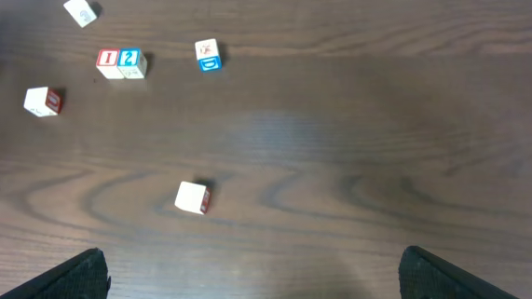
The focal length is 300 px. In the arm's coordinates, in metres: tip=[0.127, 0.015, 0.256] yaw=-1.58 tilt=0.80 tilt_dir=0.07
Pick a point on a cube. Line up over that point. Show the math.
Cube: at (192, 200)
Spot straight below the gripper: (270, 275)
Error right in the image: about -0.088 m
Error up in the image: about 0.081 m
Image right, in the arm's axes = (cos(yaw), sin(yaw)) = (cos(-1.58), sin(-1.58)) = (-0.009, -1.000)
Image up, in the arm's axes = (-sin(yaw), cos(yaw)) = (1.000, -0.009)
Move = error right * image right + error up * image up = -0.088 * (-0.009, -1.000) + 0.081 * (1.000, -0.009) = (0.082, 0.087) m
Goal = tip + move = (0.127, 0.015) + (0.082, 0.087) = (0.209, 0.102) m
Length of the move = sqrt(0.082^2 + 0.087^2) = 0.120 m
Already lined up (within 0.02 m)? 0.120 >= 0.02, so no
